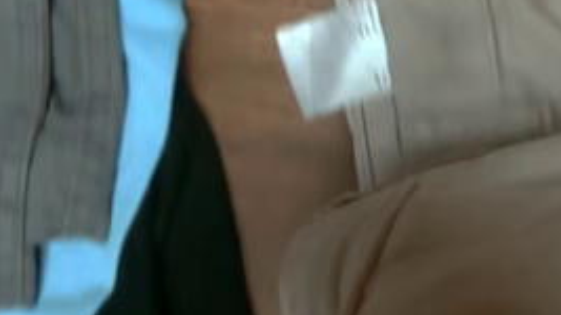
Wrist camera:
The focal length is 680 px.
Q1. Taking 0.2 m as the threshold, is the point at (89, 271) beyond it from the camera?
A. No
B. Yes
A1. B

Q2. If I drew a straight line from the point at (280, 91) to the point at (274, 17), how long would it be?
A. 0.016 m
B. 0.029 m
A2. B

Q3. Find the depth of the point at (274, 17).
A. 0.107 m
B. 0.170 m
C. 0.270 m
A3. C

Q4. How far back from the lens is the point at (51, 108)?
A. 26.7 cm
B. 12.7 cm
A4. A

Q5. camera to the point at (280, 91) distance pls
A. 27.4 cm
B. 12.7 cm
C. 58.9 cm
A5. A

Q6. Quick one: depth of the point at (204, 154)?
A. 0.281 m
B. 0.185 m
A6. A

